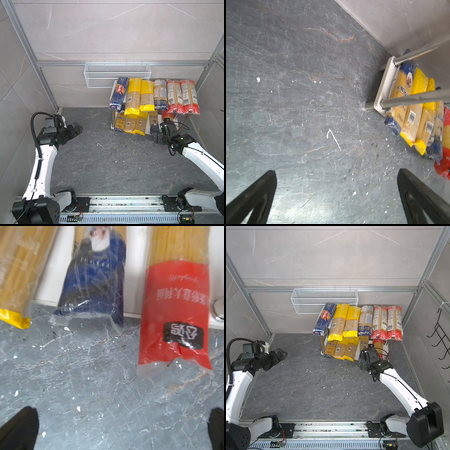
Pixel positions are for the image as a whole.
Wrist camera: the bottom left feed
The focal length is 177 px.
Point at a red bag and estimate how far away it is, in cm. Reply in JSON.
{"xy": [179, 279], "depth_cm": 18.5}
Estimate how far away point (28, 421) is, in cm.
7.7
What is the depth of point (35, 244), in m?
0.19
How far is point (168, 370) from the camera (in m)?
0.27
